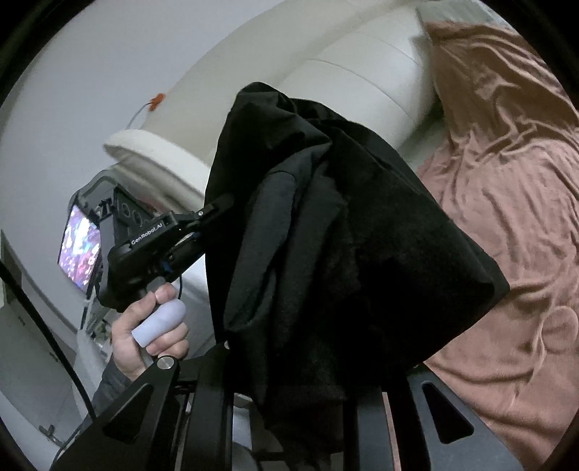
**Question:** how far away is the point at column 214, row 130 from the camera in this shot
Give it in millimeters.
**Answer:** 494 mm.

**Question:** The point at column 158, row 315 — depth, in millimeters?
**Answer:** 159 mm.

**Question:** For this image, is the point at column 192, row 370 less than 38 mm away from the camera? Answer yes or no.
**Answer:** No.

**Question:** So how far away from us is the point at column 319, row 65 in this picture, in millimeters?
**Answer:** 457 mm.

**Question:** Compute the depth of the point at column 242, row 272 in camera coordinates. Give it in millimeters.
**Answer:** 73 mm.

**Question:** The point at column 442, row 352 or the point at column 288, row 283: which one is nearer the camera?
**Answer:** The point at column 288, row 283.

